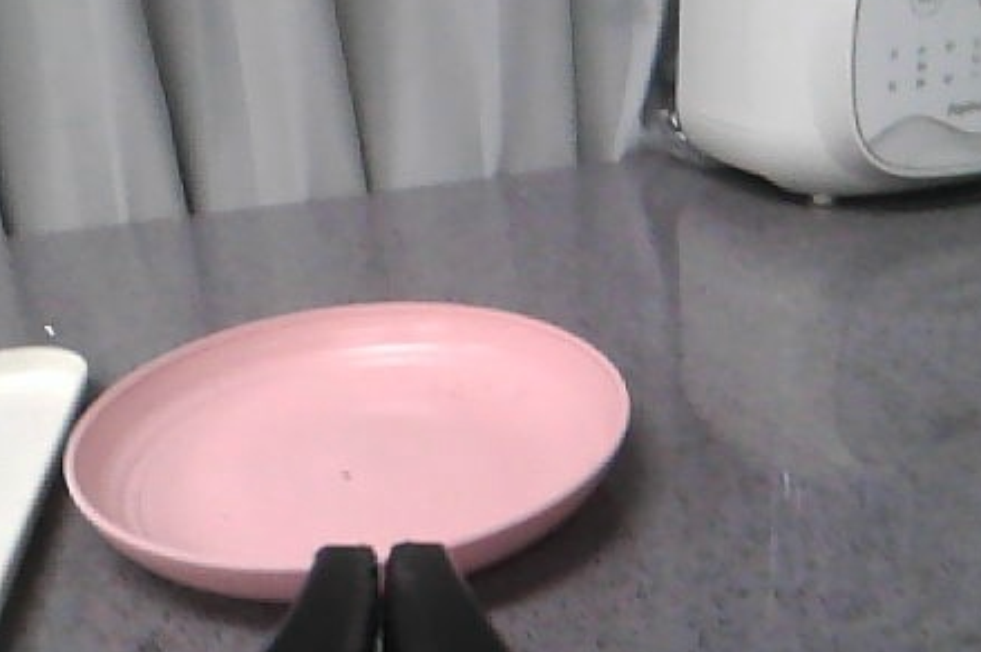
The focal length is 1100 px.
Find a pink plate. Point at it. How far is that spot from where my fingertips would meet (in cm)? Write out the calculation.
Where the fingertips would meet: at (384, 628), depth ≈ 12.0 cm
Pink plate: at (381, 423), depth ≈ 43.2 cm
Forward = object depth − fingertip depth = 43.2 − 12.0 = 31.2 cm
Right of the fingertips ≈ -0.1 cm
Down from the fingertips ≈ -0.2 cm
Straight-line distance = √(forward² + right² + down²) = √(31.2² + (-0.1)² + (-0.2)²) = 31.2 cm
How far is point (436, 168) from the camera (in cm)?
80.5
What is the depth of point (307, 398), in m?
0.454
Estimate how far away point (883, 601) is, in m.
0.313
